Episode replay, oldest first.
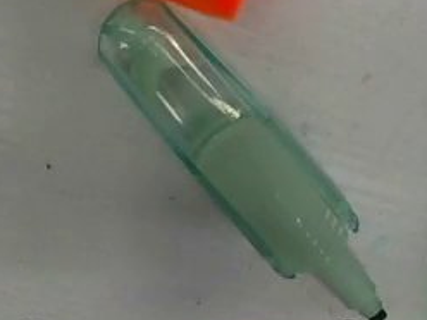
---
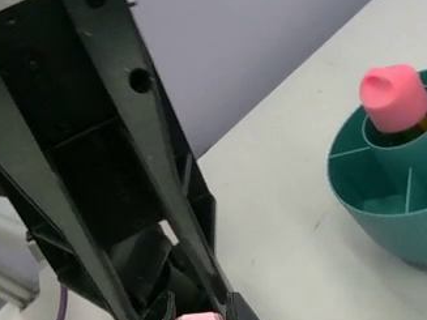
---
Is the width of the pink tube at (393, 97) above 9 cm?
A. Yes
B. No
B
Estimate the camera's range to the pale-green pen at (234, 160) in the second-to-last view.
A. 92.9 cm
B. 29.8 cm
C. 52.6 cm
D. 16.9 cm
D
